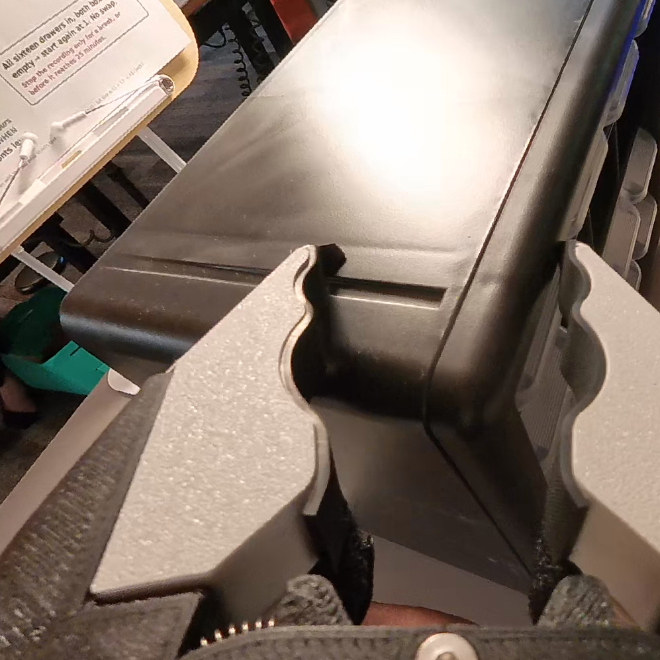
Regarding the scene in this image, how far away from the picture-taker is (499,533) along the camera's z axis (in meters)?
0.165

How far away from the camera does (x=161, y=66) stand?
1.601 ft

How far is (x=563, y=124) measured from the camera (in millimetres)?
146

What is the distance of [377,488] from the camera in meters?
0.188

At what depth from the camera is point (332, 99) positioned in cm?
21.3

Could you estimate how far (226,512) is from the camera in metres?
0.074

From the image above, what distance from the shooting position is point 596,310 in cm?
9.7

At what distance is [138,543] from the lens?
0.240 ft

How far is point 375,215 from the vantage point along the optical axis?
0.157m
